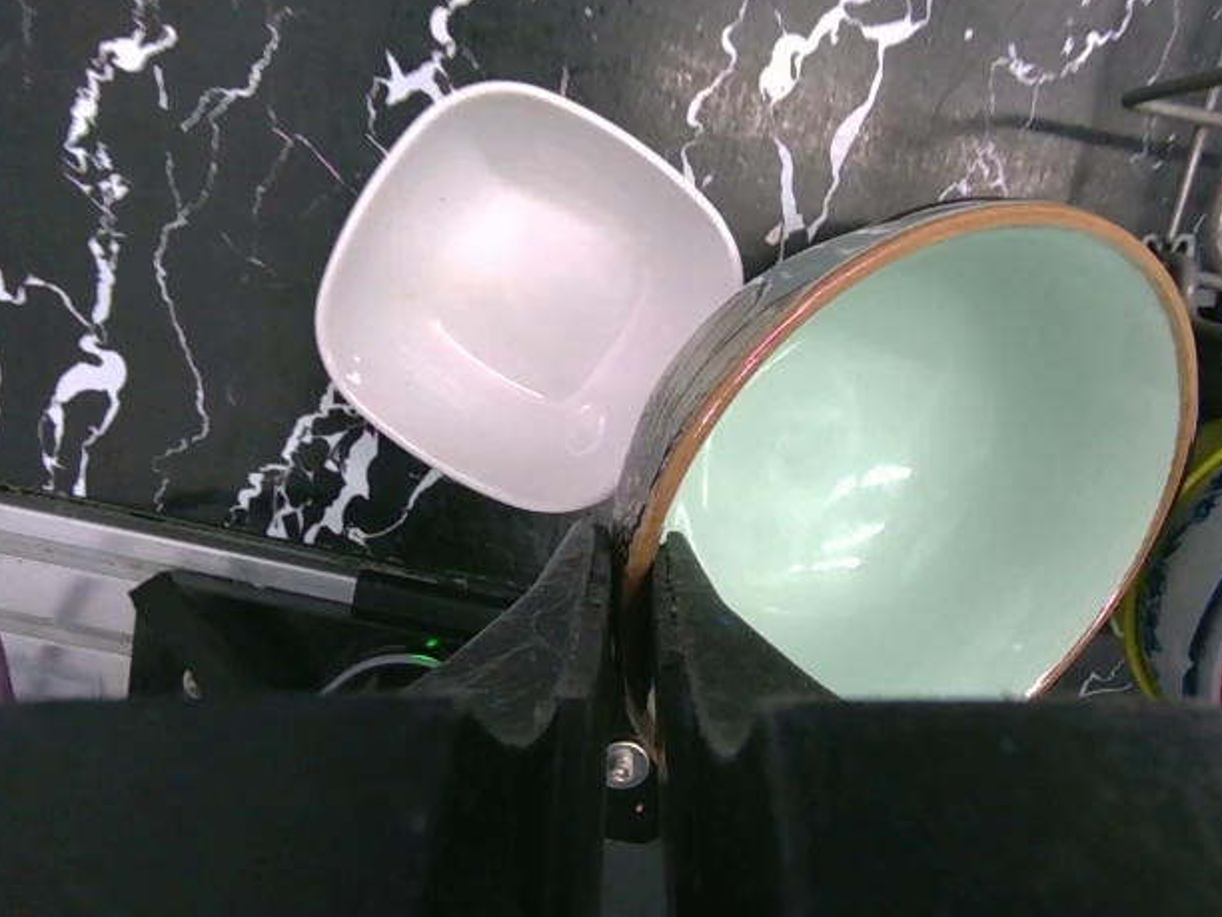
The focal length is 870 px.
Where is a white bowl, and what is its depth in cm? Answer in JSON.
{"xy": [534, 266], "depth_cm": 26.9}
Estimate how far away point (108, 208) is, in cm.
26.6
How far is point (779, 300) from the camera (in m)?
0.126
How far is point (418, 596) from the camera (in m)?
0.305
